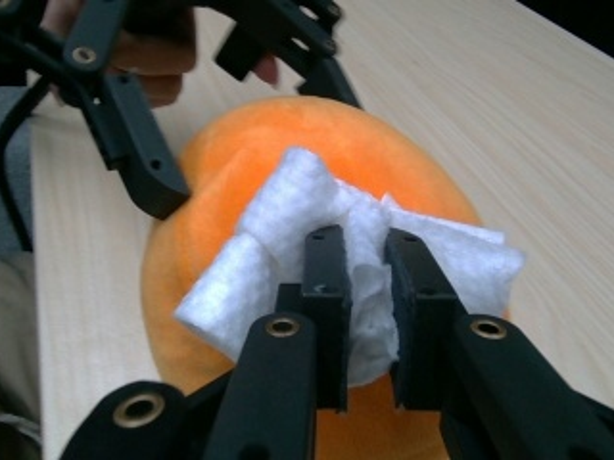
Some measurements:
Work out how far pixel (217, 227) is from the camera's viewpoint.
Estimated at 11.2 centimetres.

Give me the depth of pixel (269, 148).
Maybe 12.8 centimetres.

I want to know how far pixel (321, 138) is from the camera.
It's 13.0 centimetres away.

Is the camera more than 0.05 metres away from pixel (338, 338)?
yes

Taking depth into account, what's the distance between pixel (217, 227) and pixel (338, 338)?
My estimate is 5.3 centimetres.

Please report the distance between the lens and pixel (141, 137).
Approximately 12.6 centimetres.

